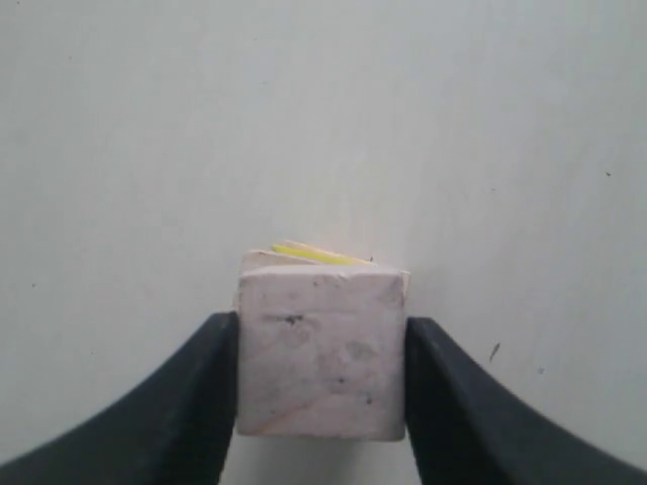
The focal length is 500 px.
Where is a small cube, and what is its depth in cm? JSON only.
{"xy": [321, 348], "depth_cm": 9.8}
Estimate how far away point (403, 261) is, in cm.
36.6
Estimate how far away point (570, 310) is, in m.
0.347
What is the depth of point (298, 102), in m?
0.392
